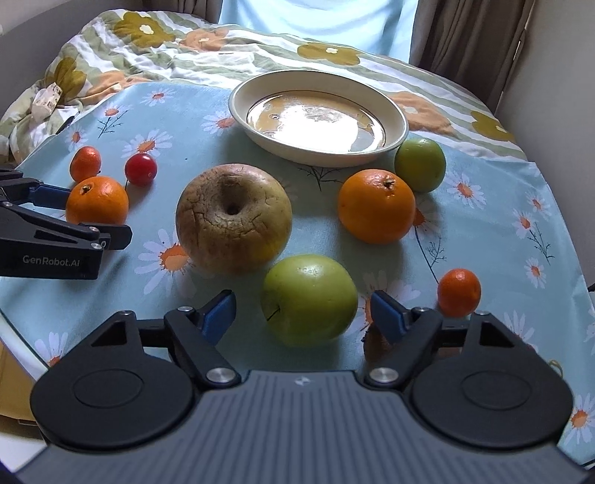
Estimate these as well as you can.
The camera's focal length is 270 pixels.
Quick one: depth of the point at x=207, y=65? Tell me briefly.

About 83.2 centimeters from the camera.

Distance from the point at x=229, y=35 to the point at x=461, y=167? Tell me briefly.

About 117.7 centimeters apart.

camera to the point at x=229, y=35 distance pls
Tell me briefly.

Close to 99.8 centimeters.

Which is at less depth: the point at x=492, y=39 or the point at x=340, y=37? Tell me briefly.

The nearer one is the point at x=492, y=39.

Distance from the point at x=340, y=37 to the point at x=207, y=65? Tell me briefly.

87.2 centimeters or so.

